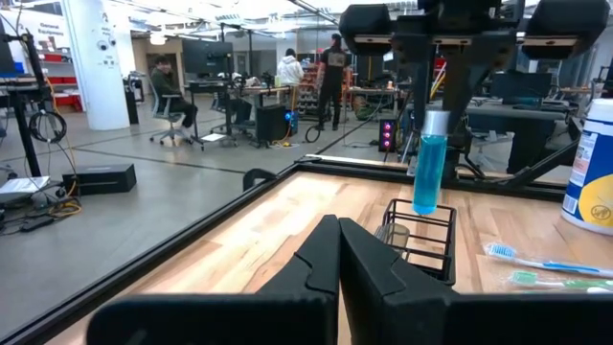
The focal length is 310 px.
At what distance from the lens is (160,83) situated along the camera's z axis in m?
3.573

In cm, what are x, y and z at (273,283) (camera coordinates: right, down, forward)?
(-0.7, 2.2, 6.3)

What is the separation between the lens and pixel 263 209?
1.869ft

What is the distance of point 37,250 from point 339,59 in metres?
3.841

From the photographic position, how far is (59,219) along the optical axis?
2.060m

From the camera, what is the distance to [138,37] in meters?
4.634

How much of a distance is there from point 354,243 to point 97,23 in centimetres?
485.9

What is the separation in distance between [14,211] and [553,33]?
3.003m

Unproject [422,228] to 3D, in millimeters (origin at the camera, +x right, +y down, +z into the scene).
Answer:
(184, 86, 501)

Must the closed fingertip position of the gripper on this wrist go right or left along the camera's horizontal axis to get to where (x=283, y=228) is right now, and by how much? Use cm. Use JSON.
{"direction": "left", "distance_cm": 5.1}

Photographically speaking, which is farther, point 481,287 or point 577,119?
point 577,119

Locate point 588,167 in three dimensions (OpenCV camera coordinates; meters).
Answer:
(0.453, -0.013, 0.497)

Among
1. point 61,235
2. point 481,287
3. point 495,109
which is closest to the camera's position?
point 481,287

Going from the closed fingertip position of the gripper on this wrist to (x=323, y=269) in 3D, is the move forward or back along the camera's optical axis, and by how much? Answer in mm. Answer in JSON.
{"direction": "back", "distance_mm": 42}

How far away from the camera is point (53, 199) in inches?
89.47

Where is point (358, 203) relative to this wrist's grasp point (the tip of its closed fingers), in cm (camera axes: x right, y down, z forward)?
(8.5, 3.5, 48.9)

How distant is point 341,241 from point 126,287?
1.239 ft

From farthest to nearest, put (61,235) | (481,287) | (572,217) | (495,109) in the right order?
(61,235) → (495,109) → (572,217) → (481,287)

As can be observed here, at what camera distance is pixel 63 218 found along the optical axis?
81.71 inches

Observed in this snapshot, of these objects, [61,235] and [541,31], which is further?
[61,235]

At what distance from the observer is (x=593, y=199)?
49.7cm

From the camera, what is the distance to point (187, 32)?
473.1 centimetres

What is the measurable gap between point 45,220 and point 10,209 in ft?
1.468

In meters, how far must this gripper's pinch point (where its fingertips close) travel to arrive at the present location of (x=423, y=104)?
0.191

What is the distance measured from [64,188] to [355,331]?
9.860ft

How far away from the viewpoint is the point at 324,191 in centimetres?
65.3

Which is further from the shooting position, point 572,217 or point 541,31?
point 572,217
